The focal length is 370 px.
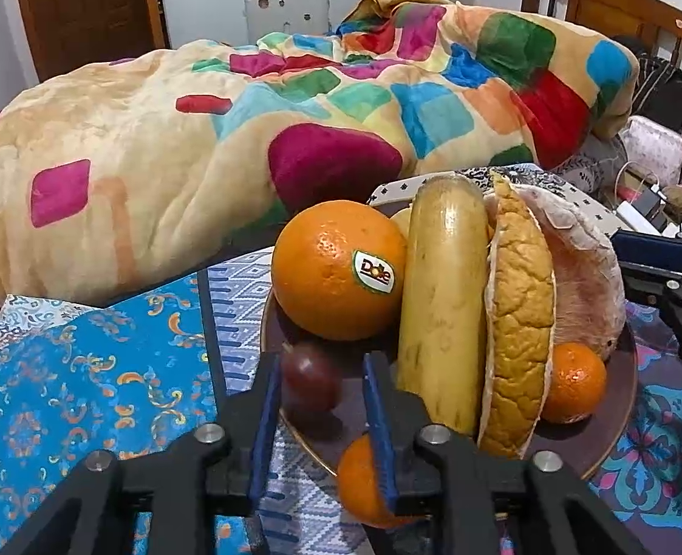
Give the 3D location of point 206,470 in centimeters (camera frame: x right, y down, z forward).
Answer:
(-2.7, 4.0, 6.5)

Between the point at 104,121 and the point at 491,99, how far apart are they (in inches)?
22.88

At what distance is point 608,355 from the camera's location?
0.477 ft

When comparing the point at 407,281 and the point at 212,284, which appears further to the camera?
the point at 212,284

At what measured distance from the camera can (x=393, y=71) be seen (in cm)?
52.7

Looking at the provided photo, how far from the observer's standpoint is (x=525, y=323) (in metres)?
0.101

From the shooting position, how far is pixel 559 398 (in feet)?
0.417

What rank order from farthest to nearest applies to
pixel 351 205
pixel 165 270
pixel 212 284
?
1. pixel 165 270
2. pixel 212 284
3. pixel 351 205

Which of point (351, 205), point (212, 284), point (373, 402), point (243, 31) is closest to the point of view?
point (373, 402)

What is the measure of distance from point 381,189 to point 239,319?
8.42 inches

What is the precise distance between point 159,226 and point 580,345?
372 mm

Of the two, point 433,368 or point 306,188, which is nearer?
point 433,368

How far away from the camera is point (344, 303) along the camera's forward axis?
0.492 feet

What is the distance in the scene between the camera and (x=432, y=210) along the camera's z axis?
145mm

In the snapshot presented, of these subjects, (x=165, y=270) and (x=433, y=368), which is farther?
(x=165, y=270)

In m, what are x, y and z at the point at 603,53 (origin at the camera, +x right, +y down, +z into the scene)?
(0.439, -0.362, 0.415)

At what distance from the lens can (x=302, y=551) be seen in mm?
119

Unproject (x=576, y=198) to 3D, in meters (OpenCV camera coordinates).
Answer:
(0.196, -0.064, 0.260)

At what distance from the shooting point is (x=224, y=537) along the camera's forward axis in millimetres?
121

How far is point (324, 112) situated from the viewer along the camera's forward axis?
1.481 ft

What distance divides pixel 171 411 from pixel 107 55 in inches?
100.87

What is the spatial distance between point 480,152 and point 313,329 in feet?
1.325

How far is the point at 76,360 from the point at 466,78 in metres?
0.694
